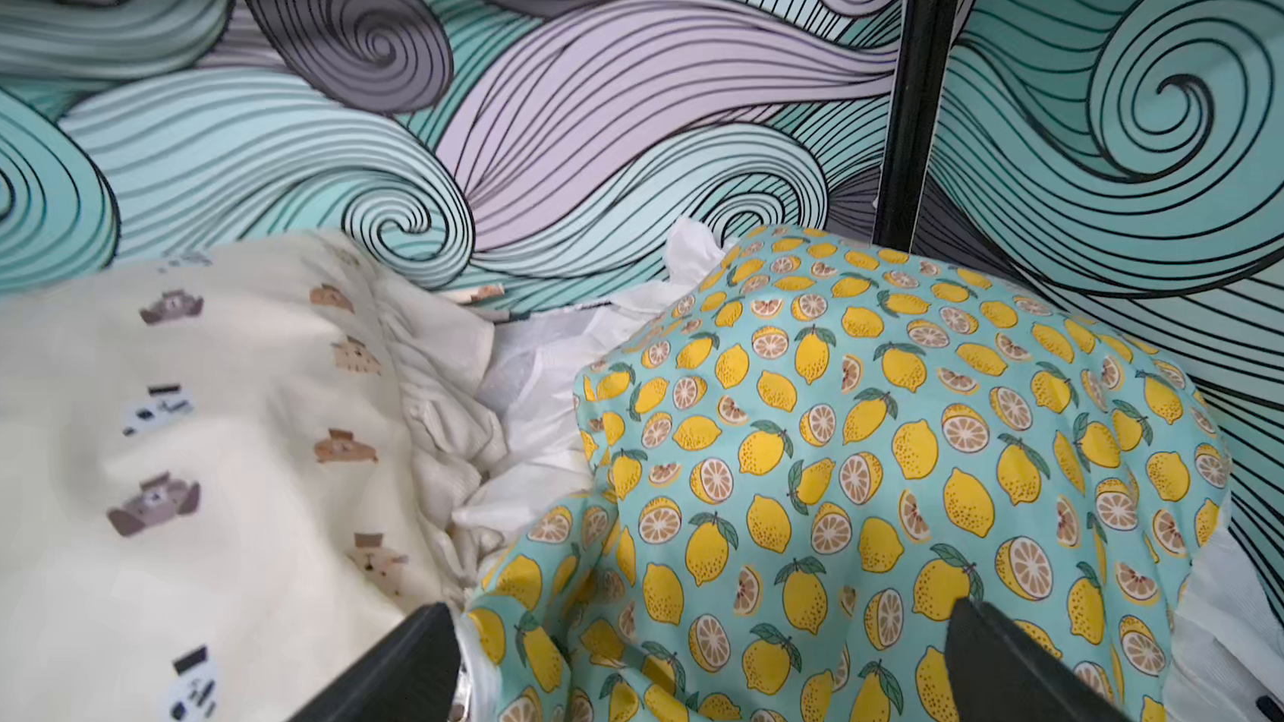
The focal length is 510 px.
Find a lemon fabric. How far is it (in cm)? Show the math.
Position in the image: (896, 480)
Endpoints: (558, 513), (1227, 513)
Size in the image = 1227 − 558 = 669 px
Real size ≈ 32.4 cm
Distance = focal length × real size ÷ size in the image = 510 × 32.4 ÷ 669 = 24.7 cm
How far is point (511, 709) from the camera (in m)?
0.17
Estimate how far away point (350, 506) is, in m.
0.25
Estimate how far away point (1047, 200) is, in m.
0.36
